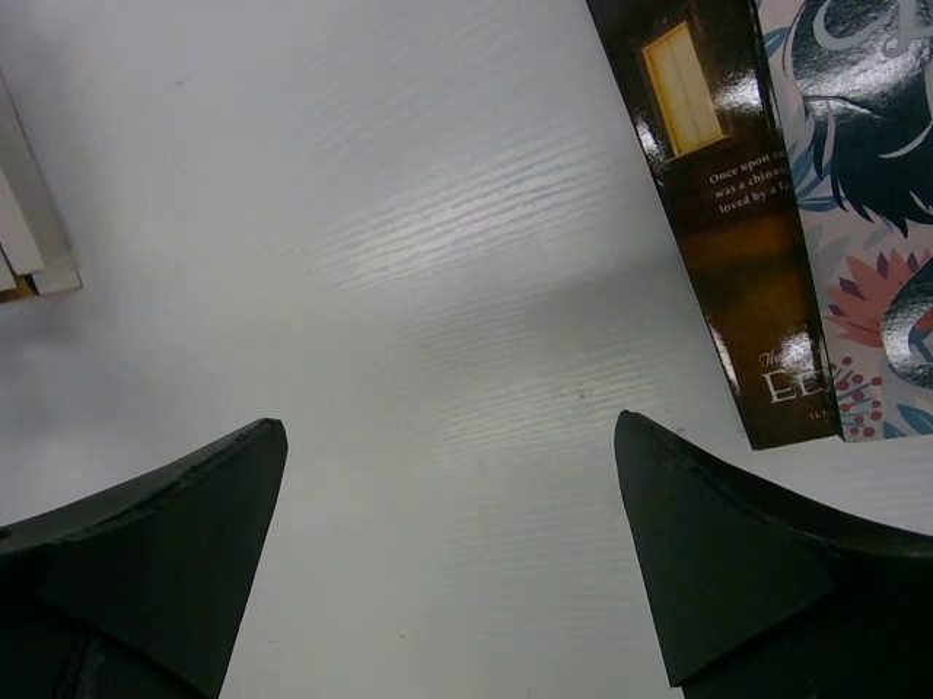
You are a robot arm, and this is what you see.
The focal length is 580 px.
Is the claw right of the brown book seen at [722, 219]?

No.

Moving right, would the floral-covered book seen at [860, 191] be retreating from the gripper?

Yes.

Would advancing the gripper 0.03 metres along its pointing direction leave the fingertips short of the point level with the floral-covered book seen at [860, 191]?

Yes.

